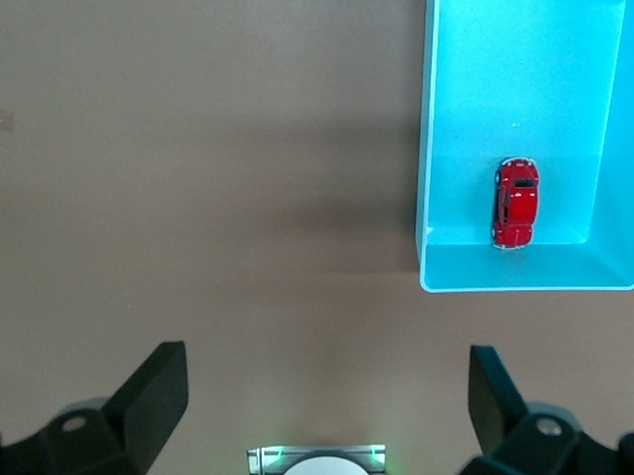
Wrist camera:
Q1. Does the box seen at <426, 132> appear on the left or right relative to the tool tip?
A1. Right for the box seen at <426, 132>.

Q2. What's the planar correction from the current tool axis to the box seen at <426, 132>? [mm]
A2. You'd move 76 mm right and 73 mm up.

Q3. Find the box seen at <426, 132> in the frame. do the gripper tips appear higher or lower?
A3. The gripper tips are lower in the frame.

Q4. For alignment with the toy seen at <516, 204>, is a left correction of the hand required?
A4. no

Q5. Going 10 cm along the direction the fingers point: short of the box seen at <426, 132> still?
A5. yes

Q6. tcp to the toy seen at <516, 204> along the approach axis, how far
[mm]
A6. 384 mm in the pointing direction.

